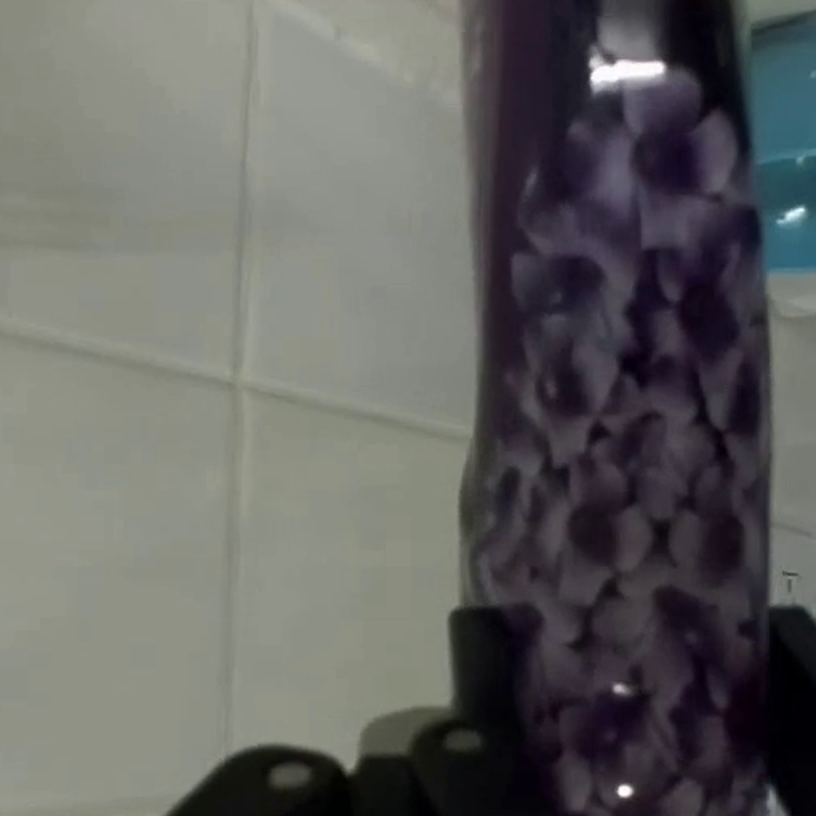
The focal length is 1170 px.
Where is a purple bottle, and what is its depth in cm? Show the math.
Location: (613, 490)
Endpoints: (475, 432), (768, 431)
Apparent size = sqrt((768 - 475)^2 + (432 - 431)^2) = 293 px
Physical size ≈ 3.9 cm
Distance from the camera = focal length * physical size / apparent size = 1170 * 3.9 / 293 = 15.6 cm
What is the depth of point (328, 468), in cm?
34.3
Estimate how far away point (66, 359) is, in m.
0.280
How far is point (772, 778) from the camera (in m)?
0.157
